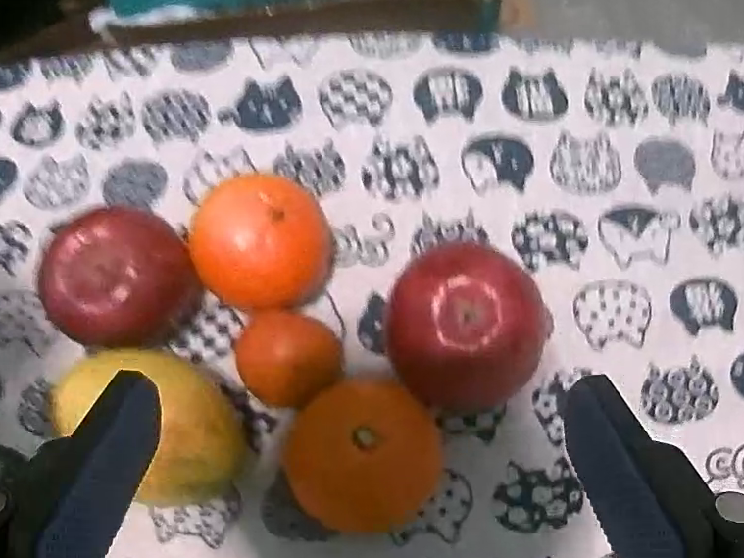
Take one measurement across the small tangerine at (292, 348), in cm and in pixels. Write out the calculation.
Physical span ≈ 4.3 cm
Opposite edges: (250, 392), (320, 321)
Span in the image = √((320 - 250)² + (392 - 321)²) = 100 px
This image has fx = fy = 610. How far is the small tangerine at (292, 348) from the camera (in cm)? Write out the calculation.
Depth = focal length · physical span / span in the image = 610 · 4.3 / 100 = 26.2 cm
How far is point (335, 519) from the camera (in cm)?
21.2
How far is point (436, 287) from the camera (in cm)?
23.7
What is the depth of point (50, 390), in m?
0.27
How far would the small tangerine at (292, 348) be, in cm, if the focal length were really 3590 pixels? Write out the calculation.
Depth = focal length · physical span / span in the image = 3590 · 4.3 / 100 = 154.4 cm
